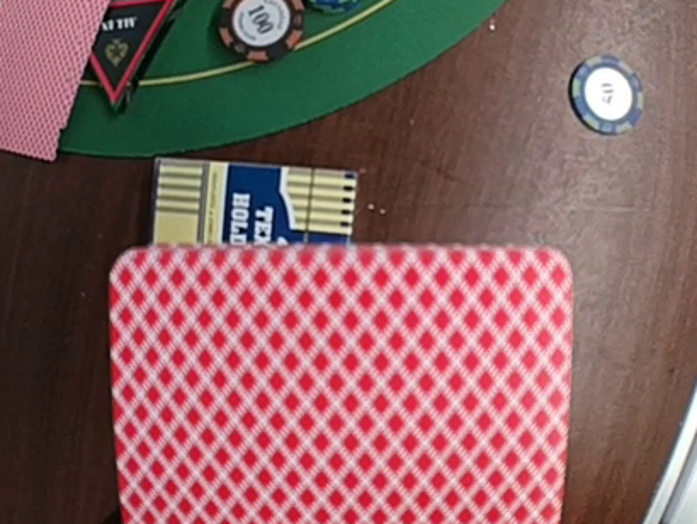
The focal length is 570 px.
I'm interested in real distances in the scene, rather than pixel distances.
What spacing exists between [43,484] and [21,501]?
0.024m

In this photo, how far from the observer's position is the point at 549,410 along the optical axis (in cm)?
7.2

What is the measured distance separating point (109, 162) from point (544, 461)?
0.830 ft

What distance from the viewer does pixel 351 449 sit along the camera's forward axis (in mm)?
72

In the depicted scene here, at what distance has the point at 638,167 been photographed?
261 millimetres

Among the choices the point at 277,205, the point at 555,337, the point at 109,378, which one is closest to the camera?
the point at 555,337

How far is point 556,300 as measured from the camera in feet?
0.236

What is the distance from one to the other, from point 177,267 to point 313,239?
173mm

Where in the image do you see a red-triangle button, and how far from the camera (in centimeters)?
[124,45], 24.7 centimeters

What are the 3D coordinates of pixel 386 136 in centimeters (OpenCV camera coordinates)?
(1.8, -5.8, 26.2)

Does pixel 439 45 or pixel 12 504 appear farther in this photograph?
pixel 12 504

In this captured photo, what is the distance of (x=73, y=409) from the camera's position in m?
0.275

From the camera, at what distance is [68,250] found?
26.8 centimetres

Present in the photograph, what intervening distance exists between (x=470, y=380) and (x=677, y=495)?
29.1cm

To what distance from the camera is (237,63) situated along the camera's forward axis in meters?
0.257

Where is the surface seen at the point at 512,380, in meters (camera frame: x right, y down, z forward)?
(0.021, 0.015, 0.072)

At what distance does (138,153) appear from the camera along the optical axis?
0.857 ft

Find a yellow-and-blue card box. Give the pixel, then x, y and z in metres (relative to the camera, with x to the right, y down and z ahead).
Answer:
[254,205], at (-0.041, -0.025, 0.245)

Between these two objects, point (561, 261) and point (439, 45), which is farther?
point (439, 45)
